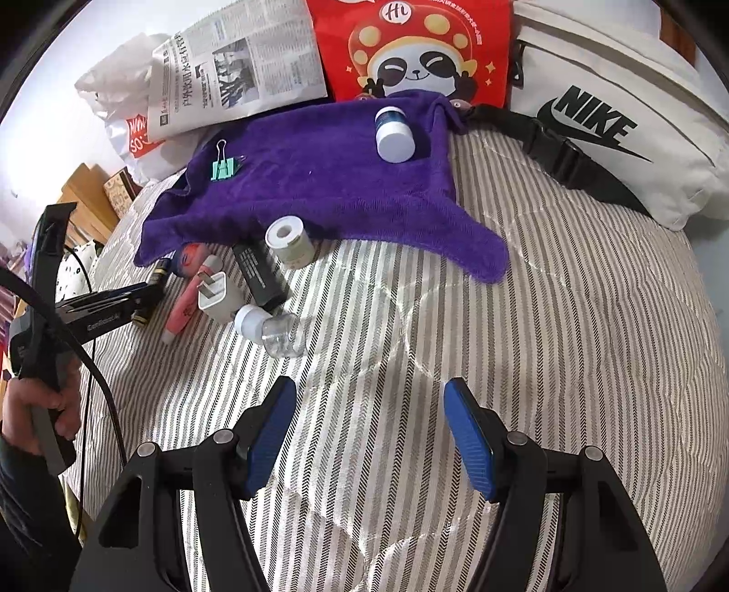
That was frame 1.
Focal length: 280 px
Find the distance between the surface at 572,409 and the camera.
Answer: About 12.8 cm from the camera.
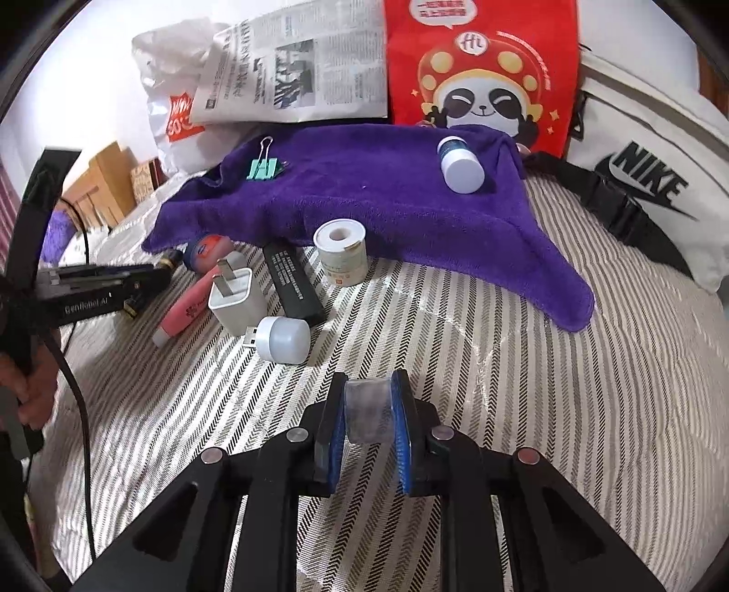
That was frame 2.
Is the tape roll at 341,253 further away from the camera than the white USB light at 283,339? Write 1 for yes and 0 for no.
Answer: 1
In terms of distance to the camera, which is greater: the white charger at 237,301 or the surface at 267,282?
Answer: It would be the surface at 267,282.
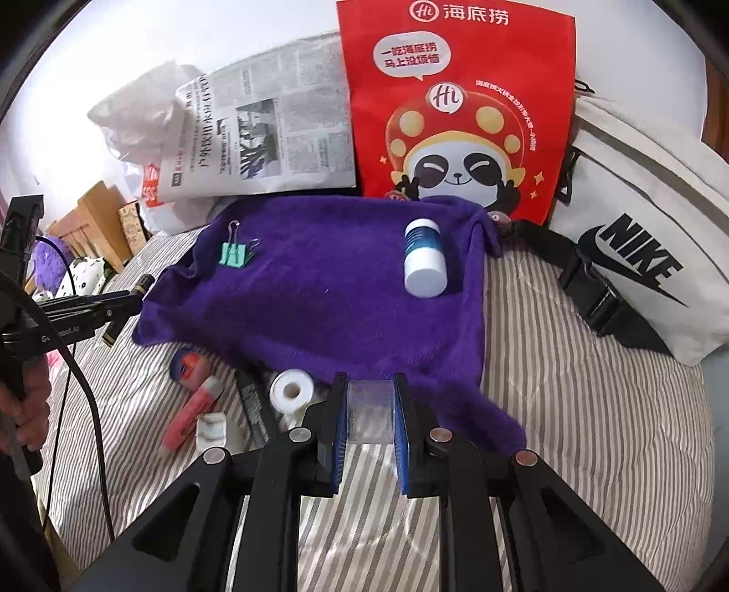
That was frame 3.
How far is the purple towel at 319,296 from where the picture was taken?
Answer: Roughly 25.8 cm from the viewpoint.
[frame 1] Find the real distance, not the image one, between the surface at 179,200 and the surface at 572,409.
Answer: About 44.2 cm.
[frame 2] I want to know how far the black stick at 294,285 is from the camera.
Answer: The depth is 16.0 cm.
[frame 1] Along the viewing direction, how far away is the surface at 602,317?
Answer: About 15.0 cm from the camera.
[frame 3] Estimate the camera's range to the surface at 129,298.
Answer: That's 17.9 cm.
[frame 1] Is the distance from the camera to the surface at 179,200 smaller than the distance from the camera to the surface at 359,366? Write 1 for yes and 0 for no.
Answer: 0
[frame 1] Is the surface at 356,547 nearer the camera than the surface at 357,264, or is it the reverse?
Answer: The surface at 356,547 is nearer.
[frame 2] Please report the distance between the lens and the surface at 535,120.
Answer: That's 23.2 cm.
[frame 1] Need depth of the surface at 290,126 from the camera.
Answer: I'd say 31.3 cm.
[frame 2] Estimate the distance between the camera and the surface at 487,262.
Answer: 15.3 cm.
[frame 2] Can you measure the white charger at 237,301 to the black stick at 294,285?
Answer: Somewhere around 3.7 cm.
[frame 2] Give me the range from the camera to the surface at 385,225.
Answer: I'd say 16.1 cm.
